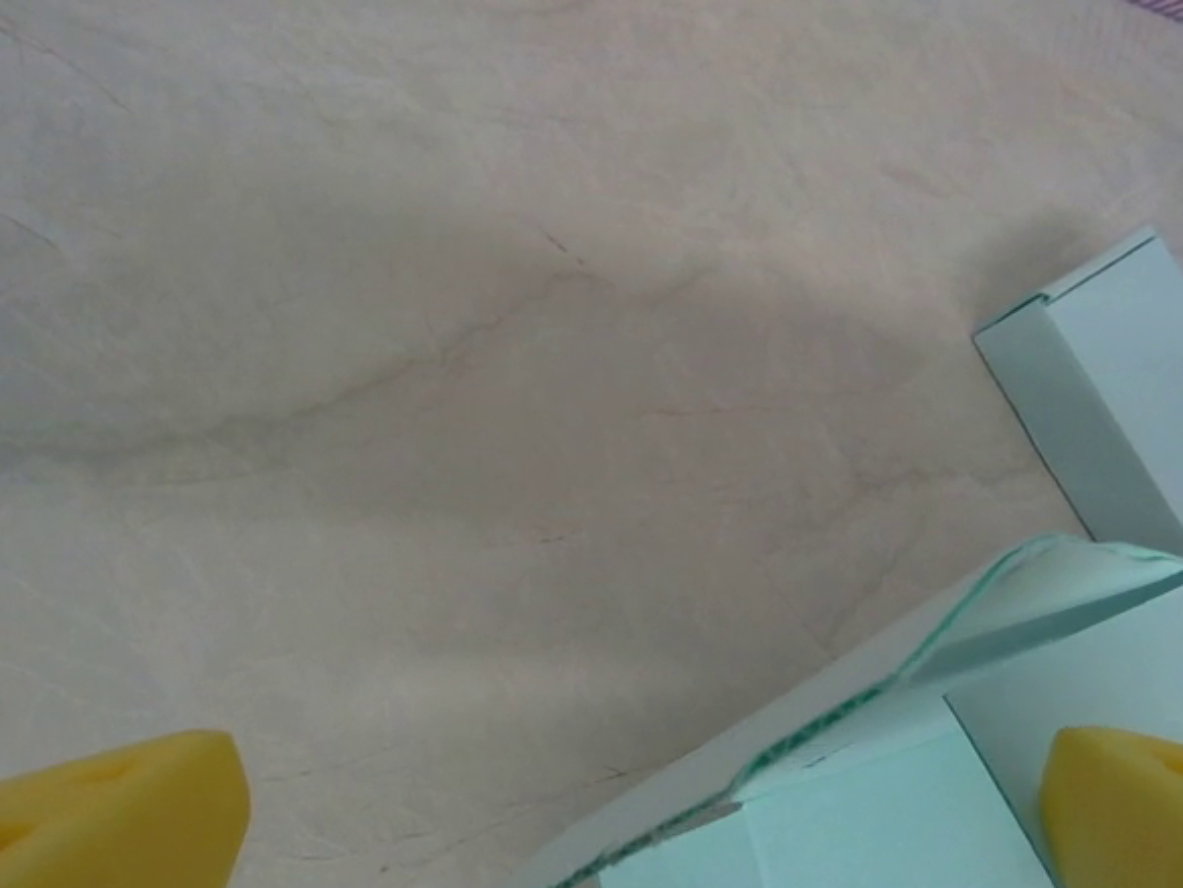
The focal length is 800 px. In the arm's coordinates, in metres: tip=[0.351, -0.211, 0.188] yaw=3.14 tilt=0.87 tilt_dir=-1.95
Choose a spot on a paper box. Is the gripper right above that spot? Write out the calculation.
Paper box: pixel (1135, 399)
Going straight down, the gripper lands at: (417, 760)
Offset right in the image ≈ 0.287 m
Offset up in the image ≈ 0.144 m
Image right, in the arm's axes = (cos(yaw), sin(yaw)) = (cos(3.14), sin(3.14)) = (-1.000, 0.002)
Image up, in the arm's axes = (-sin(yaw), cos(yaw)) = (-0.002, -1.000)
Move = offset right × image right + offset up × image up = 0.287 × (-1.000, 0.002) + 0.144 × (-0.002, -1.000) = (-0.287, -0.143) m
Goal = tip + move = (0.351, -0.211) + (-0.287, -0.143) = (0.064, -0.354) m
Distance to move = √((-0.287)² + (-0.143)²) = 0.321 m
Lined up (within 0.02 m)? 0.321 ≥ 0.02, so no
